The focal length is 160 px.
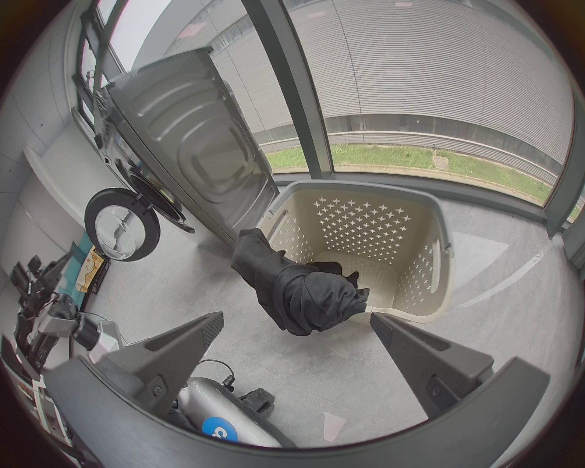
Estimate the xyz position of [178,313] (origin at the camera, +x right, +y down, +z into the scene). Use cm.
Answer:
(-64.4, 44.8, 71.3)

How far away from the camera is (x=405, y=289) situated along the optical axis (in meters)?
0.371

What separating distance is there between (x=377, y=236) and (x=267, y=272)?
33.6 cm

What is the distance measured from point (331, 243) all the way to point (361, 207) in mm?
231

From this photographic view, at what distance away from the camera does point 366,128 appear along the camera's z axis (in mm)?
602

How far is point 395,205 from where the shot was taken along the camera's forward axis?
0.322 m

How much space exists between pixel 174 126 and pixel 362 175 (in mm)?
855

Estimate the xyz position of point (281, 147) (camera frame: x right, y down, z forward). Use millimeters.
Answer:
(-67, -523, 880)

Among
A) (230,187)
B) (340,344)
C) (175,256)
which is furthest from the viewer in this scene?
(175,256)

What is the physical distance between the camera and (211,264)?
0.849 meters

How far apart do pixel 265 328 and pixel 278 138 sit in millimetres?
954

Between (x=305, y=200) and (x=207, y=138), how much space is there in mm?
363

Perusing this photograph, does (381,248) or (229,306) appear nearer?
(381,248)

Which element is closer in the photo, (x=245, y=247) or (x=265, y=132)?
(x=245, y=247)

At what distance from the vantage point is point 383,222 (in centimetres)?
38.2

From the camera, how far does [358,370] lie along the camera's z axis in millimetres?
371

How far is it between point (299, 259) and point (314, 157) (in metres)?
0.475

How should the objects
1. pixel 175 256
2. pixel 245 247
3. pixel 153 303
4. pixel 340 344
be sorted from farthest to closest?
pixel 175 256 > pixel 153 303 > pixel 340 344 > pixel 245 247

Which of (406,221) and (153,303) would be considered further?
(153,303)

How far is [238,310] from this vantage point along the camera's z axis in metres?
0.626

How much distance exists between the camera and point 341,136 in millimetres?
688

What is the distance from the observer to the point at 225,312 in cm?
63.7

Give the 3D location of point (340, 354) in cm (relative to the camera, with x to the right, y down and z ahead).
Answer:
(15.2, 38.7, 41.9)
